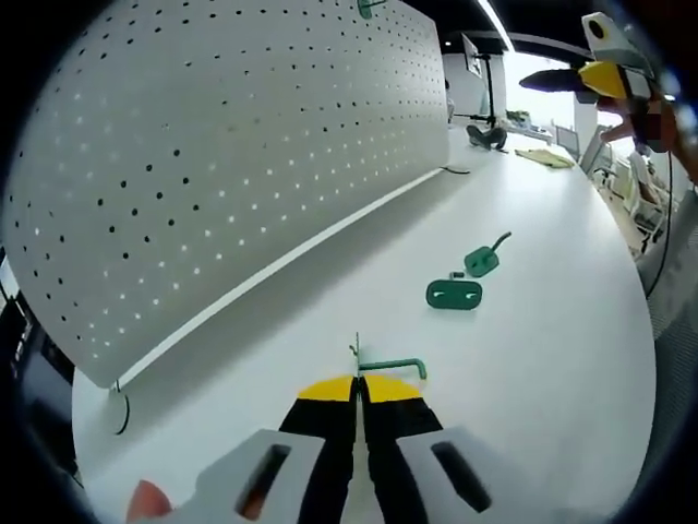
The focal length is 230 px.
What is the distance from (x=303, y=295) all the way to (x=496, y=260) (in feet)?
0.627

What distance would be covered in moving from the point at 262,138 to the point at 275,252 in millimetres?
119

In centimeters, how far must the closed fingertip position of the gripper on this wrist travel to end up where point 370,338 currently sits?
3.8

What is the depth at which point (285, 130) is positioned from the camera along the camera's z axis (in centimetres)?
18.7

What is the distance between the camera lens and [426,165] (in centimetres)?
40.1

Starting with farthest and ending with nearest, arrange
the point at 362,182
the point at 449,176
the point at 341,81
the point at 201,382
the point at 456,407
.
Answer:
the point at 449,176 > the point at 362,182 > the point at 341,81 > the point at 201,382 > the point at 456,407

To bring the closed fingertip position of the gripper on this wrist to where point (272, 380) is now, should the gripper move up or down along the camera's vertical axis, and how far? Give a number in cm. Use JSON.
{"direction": "down", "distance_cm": 2.9}

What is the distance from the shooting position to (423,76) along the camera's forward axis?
0.971ft

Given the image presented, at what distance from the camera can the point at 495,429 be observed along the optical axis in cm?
9.0

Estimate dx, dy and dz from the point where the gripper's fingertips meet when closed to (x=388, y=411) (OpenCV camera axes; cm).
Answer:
(1.5, 0.1, -5.3)

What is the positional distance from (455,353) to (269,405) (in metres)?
0.129

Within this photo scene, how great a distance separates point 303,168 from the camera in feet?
0.726

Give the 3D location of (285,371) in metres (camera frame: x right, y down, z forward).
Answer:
(-0.049, 0.073, 0.146)

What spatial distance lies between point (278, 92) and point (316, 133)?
6.4 centimetres

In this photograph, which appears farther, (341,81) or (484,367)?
(341,81)

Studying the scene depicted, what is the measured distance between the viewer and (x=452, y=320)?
0.527 feet

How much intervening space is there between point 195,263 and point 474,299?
237 millimetres

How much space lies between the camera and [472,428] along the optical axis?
9.6cm

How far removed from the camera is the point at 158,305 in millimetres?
151

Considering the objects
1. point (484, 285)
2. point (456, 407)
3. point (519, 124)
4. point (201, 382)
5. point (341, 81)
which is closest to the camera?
point (456, 407)

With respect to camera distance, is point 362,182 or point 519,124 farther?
point 519,124

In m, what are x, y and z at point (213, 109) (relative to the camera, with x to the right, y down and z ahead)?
(-0.117, -0.130, 0.129)

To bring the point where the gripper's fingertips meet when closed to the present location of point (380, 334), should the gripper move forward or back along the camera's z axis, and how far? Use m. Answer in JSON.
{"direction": "forward", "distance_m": 0.038}

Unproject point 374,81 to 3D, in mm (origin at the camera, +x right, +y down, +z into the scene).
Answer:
(26, -248, 233)

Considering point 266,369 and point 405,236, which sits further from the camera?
point 405,236

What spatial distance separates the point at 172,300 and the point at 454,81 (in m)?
2.445

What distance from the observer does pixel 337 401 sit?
0.079 metres
